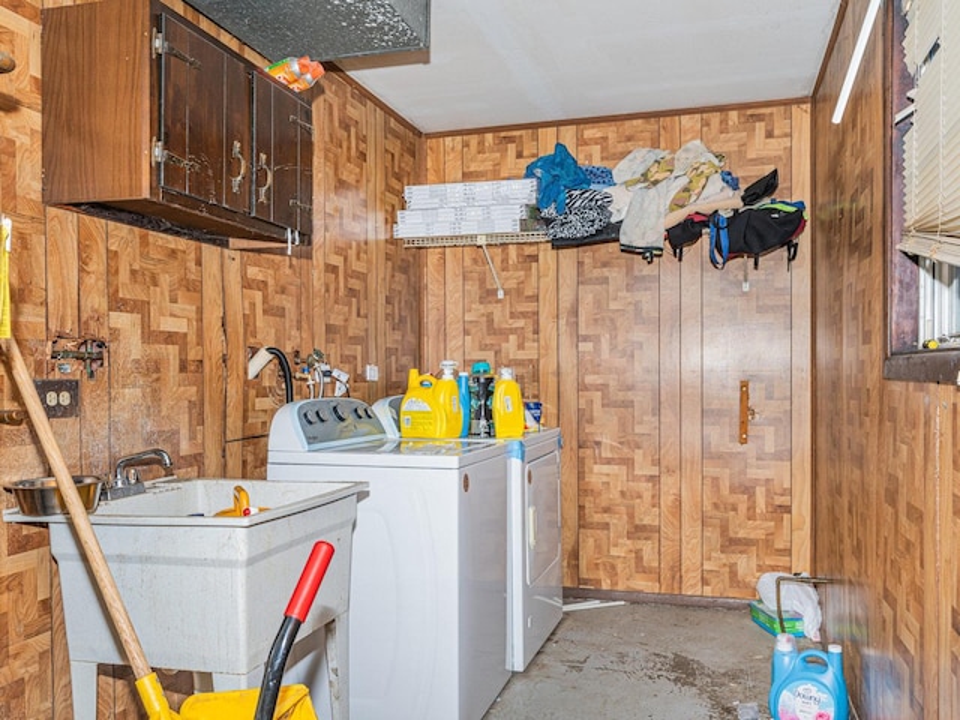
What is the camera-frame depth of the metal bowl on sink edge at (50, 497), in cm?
184.4
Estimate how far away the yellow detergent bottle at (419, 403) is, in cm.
330.9
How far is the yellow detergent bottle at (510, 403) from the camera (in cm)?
343.8
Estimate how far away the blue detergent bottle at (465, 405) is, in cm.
346.9
